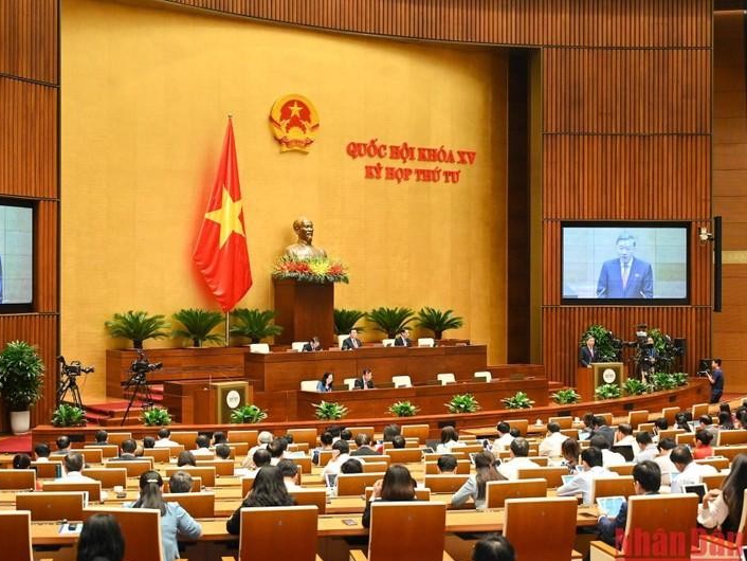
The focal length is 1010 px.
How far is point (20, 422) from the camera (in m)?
14.367
